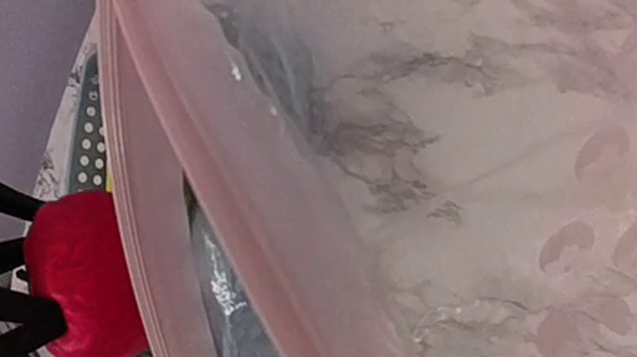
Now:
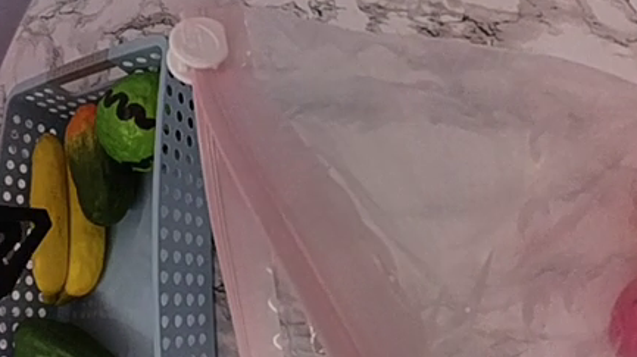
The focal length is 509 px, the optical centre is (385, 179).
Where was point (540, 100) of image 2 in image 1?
out of view
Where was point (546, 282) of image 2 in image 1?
out of view
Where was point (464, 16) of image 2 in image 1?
out of view
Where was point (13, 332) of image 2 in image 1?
hidden
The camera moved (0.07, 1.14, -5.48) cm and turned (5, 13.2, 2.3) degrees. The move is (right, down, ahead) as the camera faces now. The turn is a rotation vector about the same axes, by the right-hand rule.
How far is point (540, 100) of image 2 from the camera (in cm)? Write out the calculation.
Same point in image 1: out of view, so can't triangulate
Estimated depth ≈ 34.8 cm
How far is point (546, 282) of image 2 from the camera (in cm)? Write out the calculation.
Same point in image 1: out of view, so can't triangulate
Estimated depth ≈ 32.2 cm
